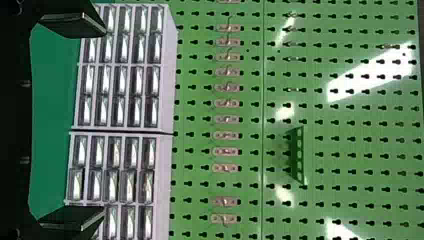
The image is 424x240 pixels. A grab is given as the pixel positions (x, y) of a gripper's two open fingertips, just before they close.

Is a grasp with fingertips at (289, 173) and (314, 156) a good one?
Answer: Yes

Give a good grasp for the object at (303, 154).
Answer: [[290, 155], [313, 155]]

